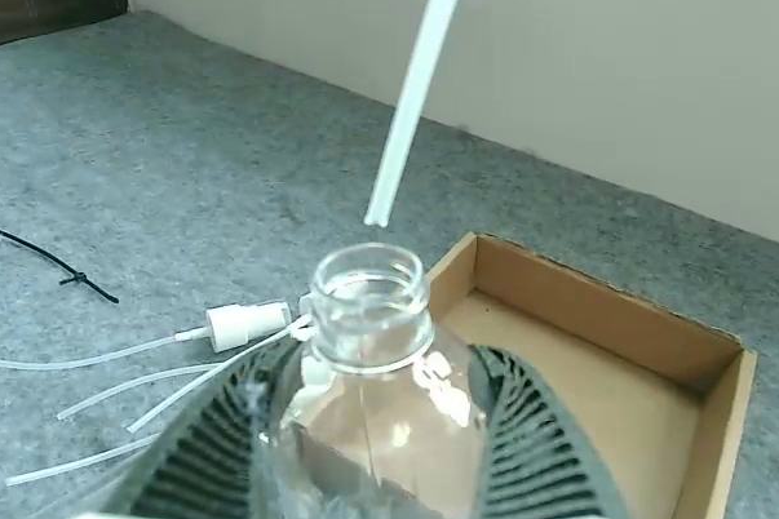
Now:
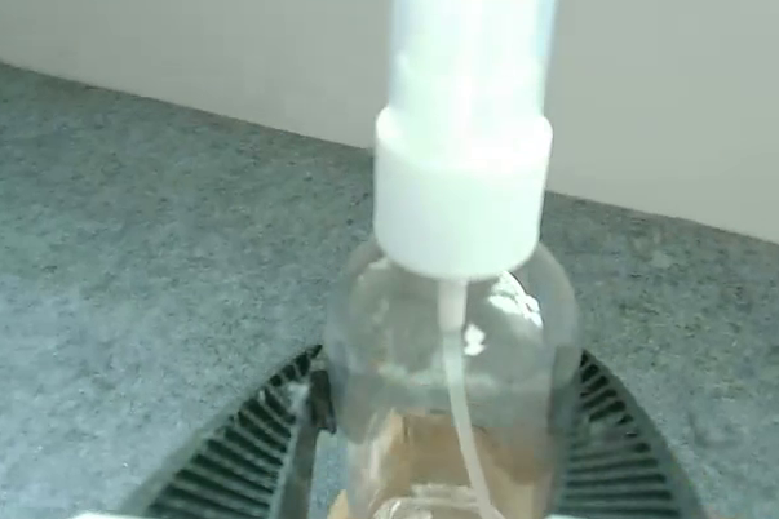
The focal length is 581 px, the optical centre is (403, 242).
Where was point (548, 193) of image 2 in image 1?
[568, 169]
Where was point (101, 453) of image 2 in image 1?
[300, 250]
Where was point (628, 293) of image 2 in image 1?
[607, 226]
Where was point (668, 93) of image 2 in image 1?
[649, 111]
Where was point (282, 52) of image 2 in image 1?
[407, 54]
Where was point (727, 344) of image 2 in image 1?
[658, 258]
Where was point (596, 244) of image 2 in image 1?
[592, 200]
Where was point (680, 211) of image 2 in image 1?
[650, 189]
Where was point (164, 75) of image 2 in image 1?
[318, 59]
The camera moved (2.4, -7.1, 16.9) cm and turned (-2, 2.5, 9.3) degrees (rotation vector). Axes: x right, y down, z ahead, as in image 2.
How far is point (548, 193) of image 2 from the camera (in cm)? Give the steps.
Same point in image 1: (568, 169)
Lens distortion: small
With the camera's turn undone = (568, 169) rotated by (2, -2.5, -9.3) degrees = (526, 126)
Disparity in y = 126 − 193 = -67 px
Pixels from centre = 126 − 242 = -116 px
Depth = (focal length × move down − pixels from centre × move ahead) ÷ disparity = (581 × (-7.1) − (-116) × 16.9) ÷ (-67) = (-4125.1 − (-1960.4)) ÷ (-67) = -2164.7 ÷ (-67) = 32.3 cm
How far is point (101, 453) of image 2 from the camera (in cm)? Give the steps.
Same point in image 1: (300, 250)
Lens distortion: small
With the camera's turn undone = (300, 250) rotated by (2, -2.5, -9.3) degrees = (275, 249)
Disparity in y = 249 − 453 = -204 px
Pixels from centre = 249 − 242 = 7 px
Depth = (focal length × move down − pixels from centre × move ahead) ÷ disparity = (581 × (-7.1) − 7 × 16.9) ÷ (-204) = (-4125.1 − 118.3) ÷ (-204) = -4243.4 ÷ (-204) = 20.8 cm
